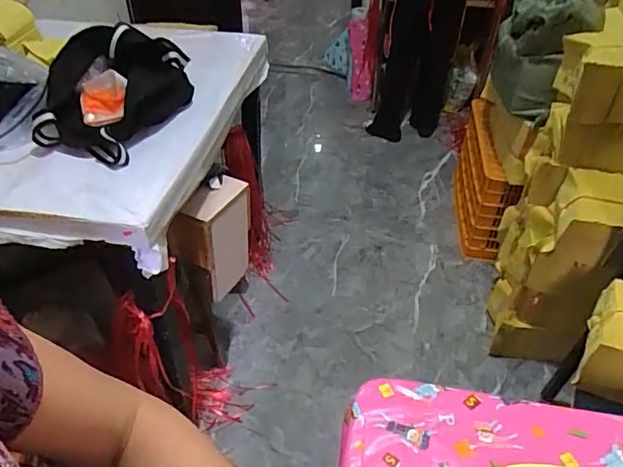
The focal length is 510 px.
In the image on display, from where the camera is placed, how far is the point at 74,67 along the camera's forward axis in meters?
1.197

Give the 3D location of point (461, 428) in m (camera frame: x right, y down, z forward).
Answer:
(0.210, 0.274, 0.724)

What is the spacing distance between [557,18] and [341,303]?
1100 millimetres

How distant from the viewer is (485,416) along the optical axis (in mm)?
736

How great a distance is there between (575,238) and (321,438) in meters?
0.879

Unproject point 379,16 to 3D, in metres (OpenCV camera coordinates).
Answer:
(0.357, -1.136, 2.700)

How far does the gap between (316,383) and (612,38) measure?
4.064 ft

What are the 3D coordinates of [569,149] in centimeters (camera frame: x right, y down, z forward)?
(69.6, -22.8, 140.3)

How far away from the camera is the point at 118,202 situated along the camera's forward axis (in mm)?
971

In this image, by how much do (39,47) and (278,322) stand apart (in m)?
1.114

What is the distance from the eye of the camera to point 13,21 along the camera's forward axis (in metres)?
1.436

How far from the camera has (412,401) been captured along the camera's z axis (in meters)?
0.762

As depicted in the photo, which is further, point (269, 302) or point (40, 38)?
point (269, 302)

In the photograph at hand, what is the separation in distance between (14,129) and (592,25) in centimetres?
154.4

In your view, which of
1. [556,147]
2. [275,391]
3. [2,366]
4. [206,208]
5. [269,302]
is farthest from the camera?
[269,302]

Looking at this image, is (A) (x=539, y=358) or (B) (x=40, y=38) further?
(A) (x=539, y=358)

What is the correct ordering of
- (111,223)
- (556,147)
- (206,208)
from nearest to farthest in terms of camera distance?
(111,223) < (206,208) < (556,147)

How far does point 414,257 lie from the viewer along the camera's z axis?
2038 mm

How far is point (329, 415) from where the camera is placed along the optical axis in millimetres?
1529

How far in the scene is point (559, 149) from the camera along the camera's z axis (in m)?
1.418

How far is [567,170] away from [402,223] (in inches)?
33.24

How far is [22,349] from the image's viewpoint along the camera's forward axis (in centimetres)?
28.8

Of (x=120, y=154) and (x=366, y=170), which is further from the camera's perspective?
(x=366, y=170)
